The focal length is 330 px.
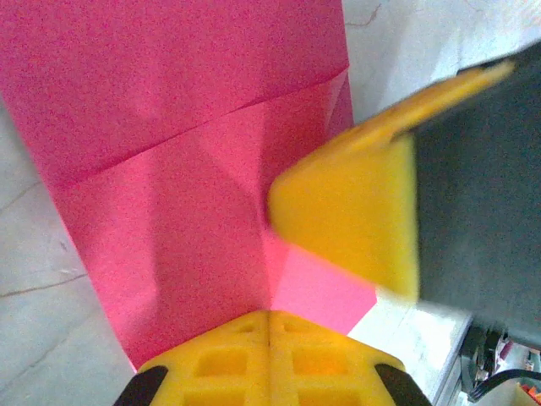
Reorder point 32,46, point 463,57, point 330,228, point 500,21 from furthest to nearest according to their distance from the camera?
point 500,21
point 463,57
point 330,228
point 32,46

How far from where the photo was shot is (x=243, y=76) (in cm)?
7.9

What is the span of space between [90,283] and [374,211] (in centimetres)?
5.7

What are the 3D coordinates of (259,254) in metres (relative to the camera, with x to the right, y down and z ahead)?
(-0.002, 0.013, 0.090)

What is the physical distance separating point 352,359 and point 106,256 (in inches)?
2.02

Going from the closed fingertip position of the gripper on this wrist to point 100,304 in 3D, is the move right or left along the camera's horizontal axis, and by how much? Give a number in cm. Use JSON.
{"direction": "left", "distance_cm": 3.3}

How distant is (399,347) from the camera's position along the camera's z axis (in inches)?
6.90

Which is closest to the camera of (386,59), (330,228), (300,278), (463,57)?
(330,228)

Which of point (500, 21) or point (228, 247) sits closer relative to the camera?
point (228, 247)

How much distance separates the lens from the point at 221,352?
0.070m

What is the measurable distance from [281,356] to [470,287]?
0.133 feet

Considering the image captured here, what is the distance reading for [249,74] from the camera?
0.263 ft

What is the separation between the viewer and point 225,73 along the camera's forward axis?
0.247ft

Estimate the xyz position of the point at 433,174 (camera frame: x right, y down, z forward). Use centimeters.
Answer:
(3.1, -0.6, 6.2)

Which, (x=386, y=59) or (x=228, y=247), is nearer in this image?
(x=228, y=247)

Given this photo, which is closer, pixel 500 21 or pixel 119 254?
pixel 119 254

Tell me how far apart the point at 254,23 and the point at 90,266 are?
65 mm

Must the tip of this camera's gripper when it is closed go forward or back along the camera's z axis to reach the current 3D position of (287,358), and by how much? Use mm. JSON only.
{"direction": "back", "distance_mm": 27}

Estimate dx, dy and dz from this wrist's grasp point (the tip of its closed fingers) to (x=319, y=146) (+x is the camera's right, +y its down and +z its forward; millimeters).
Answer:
(16, -53, 9)

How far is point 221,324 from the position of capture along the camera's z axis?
84mm

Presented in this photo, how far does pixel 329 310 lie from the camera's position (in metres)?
0.118

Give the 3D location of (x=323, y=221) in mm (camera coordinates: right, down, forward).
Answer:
(13, 4, 77)

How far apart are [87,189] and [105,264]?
0.014m

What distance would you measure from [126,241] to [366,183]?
49mm

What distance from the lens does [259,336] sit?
75mm

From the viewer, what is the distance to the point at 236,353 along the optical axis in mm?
70

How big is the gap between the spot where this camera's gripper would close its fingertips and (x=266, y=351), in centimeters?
2.5
